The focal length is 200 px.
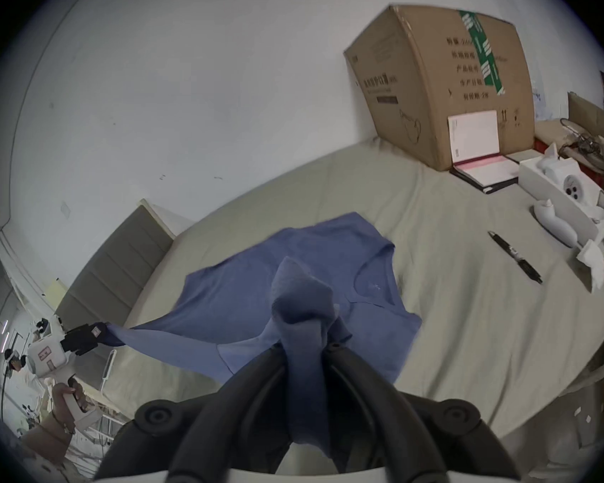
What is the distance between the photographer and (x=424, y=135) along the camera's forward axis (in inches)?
19.36

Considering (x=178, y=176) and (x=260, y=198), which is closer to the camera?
(x=260, y=198)

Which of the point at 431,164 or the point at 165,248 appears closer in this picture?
the point at 431,164

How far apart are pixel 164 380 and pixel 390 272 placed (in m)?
0.582

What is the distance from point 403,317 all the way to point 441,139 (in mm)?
507

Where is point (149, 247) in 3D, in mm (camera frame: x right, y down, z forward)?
(-991, 22, 1070)

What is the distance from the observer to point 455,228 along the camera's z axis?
0.328m

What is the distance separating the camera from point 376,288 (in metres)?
0.310

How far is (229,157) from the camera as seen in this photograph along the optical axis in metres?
1.042

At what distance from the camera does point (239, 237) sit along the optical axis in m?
0.710

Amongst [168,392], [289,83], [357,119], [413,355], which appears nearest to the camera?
[413,355]

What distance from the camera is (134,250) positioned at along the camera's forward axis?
95.0 centimetres

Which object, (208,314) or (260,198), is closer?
(208,314)

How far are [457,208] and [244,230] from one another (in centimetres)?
67.5

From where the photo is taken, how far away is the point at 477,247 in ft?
0.904

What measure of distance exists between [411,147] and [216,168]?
100.7 cm

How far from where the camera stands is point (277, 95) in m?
0.852

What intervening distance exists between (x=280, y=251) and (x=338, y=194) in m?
0.278

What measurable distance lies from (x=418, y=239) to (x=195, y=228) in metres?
1.212

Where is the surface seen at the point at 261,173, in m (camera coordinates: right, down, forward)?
(-0.234, -0.395, 1.110)

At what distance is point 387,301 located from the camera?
28.4cm

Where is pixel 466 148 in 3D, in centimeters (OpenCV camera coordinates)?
(48.9, -28.6, 43.1)

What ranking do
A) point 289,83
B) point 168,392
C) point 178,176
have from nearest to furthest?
1. point 168,392
2. point 289,83
3. point 178,176
